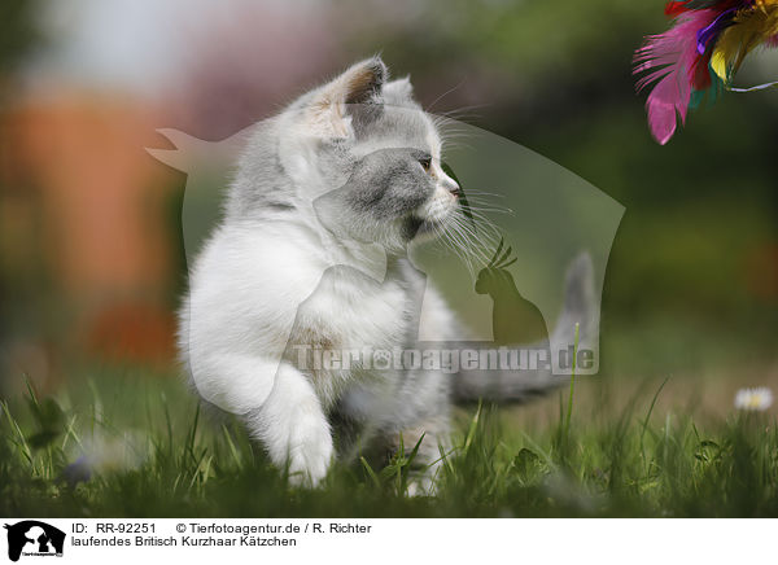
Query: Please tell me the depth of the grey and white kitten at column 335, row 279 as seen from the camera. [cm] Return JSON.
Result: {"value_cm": 56.9}
